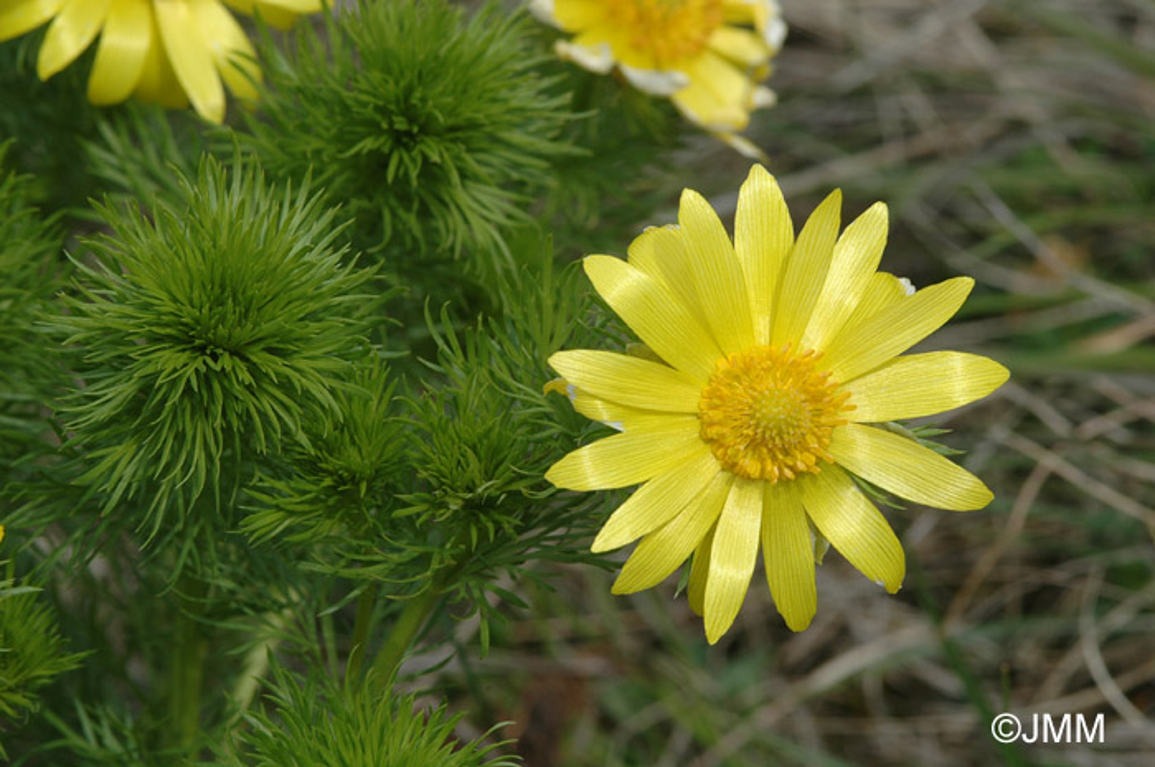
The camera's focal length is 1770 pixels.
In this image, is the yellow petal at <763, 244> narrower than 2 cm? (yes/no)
yes

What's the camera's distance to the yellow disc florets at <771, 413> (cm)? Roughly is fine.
22 cm

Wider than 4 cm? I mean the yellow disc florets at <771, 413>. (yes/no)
no

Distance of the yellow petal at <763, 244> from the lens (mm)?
232 mm

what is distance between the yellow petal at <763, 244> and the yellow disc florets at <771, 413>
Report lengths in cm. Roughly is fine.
2 cm

